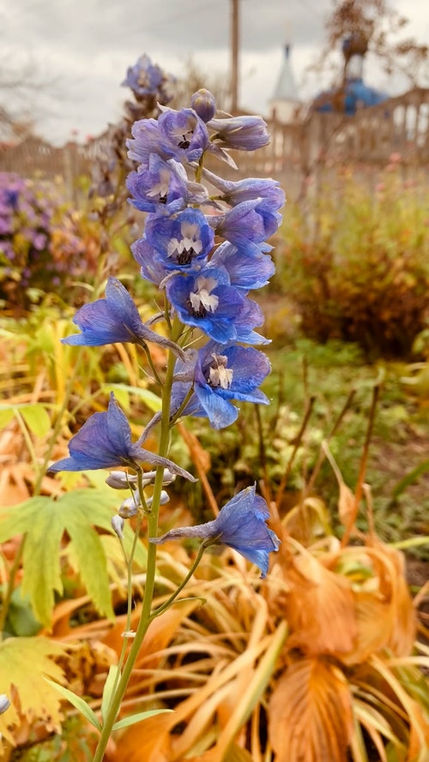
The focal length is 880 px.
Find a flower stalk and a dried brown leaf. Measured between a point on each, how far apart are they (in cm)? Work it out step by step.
Flower stalk: pixel (194, 329), depth ≈ 32.1 cm
Dried brown leaf: pixel (319, 608), depth ≈ 54.7 cm
Offset across the image ≈ 17.7 cm
Depth offset = 54.7 − 32.1 = 22.6 cm
Straight-line distance = √(offset across the image² + depth offset²) = √(17.7² + 22.6²) = 28.7 cm
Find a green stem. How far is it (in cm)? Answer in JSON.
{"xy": [181, 585], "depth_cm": 31.1}
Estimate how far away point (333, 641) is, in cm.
53.6
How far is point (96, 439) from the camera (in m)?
0.307
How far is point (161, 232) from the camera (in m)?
0.301
